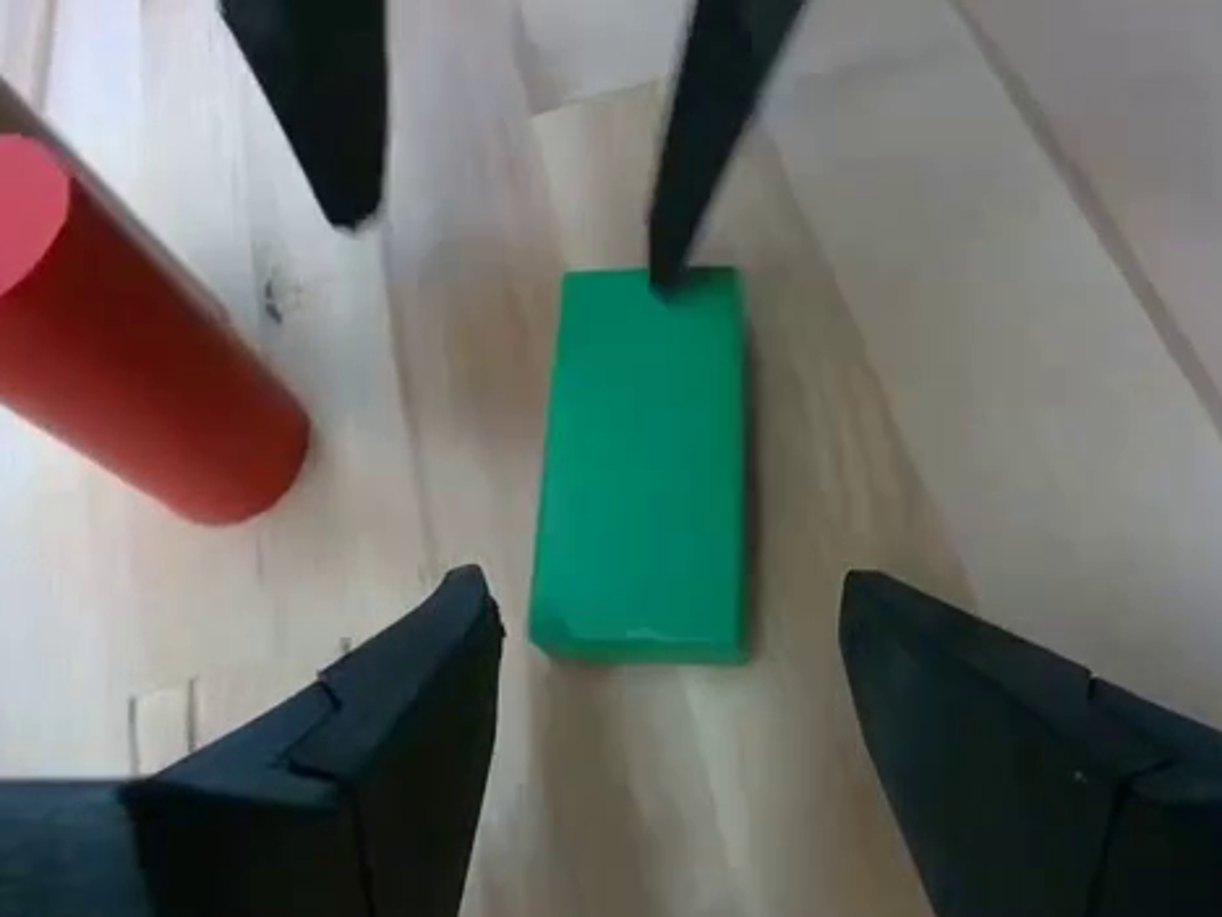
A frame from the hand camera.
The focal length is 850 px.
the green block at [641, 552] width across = 3 centimetres
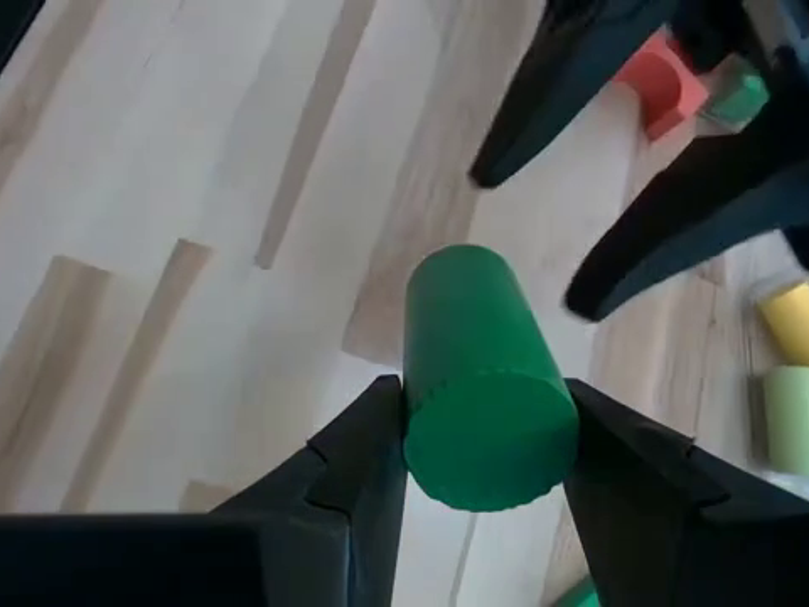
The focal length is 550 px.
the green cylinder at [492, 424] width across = 3 centimetres
